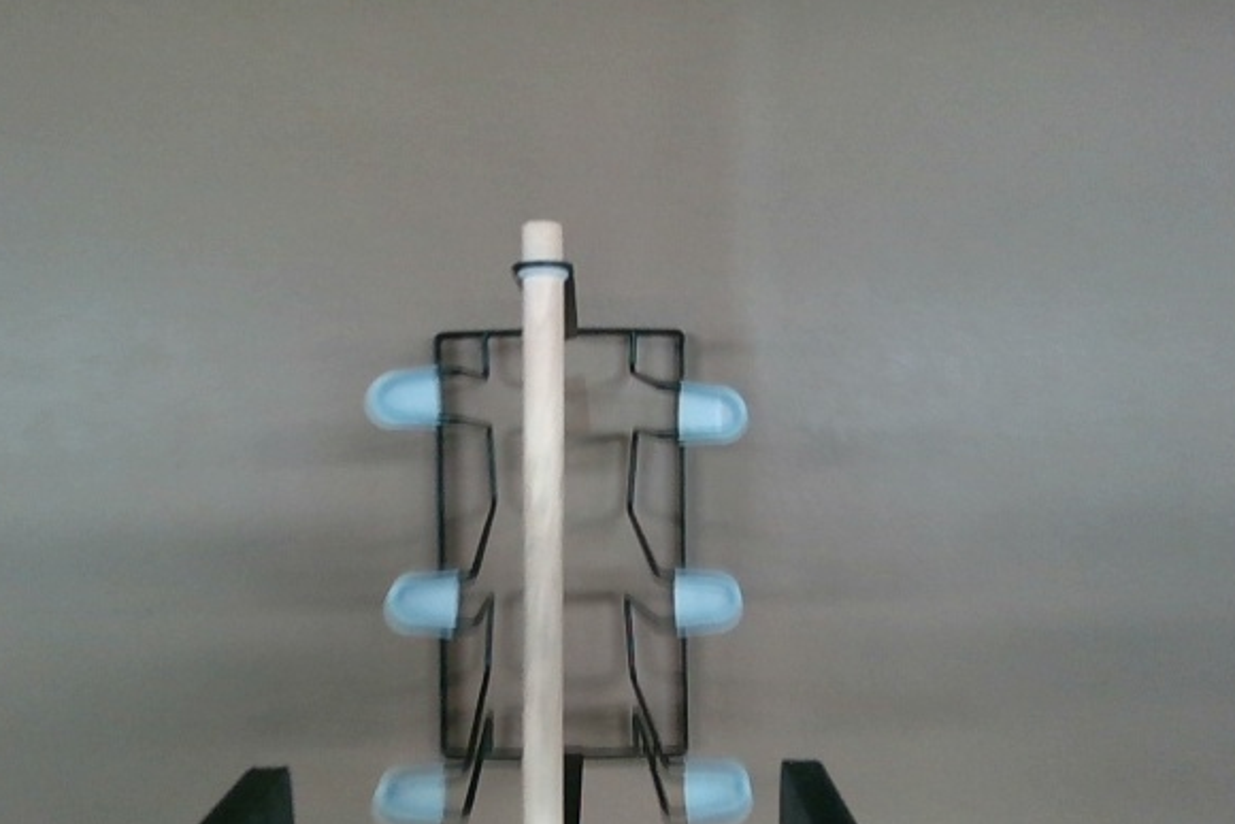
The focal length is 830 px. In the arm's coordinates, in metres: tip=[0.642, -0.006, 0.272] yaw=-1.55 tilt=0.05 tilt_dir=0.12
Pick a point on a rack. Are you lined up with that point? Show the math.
Rack: pixel (556, 586)
Going straight down, the gripper lands at: (561, 655)
Error right in the picture ≈ -0.001 m
Error up in the picture ≈ 0.021 m
Picture right, in the arm's axes = (cos(yaw), sin(yaw)) = (cos(-1.55), sin(-1.55)) = (0.021, -1.000)
Picture up, in the arm's axes = (-sin(yaw), cos(yaw)) = (1.000, 0.021)
Move = error right × picture right + error up × picture up = -0.001 × (0.021, -1.000) + 0.021 × (1.000, 0.021) = (0.021, 0.001) m
Target = tip + move = (0.642, -0.006) + (0.021, 0.001) = (0.663, -0.005) m
Distance to move = √(0.021² + 0.001²) = 0.021 m
Lined up (within 0.02 m)? 0.021 ≥ 0.02, so no
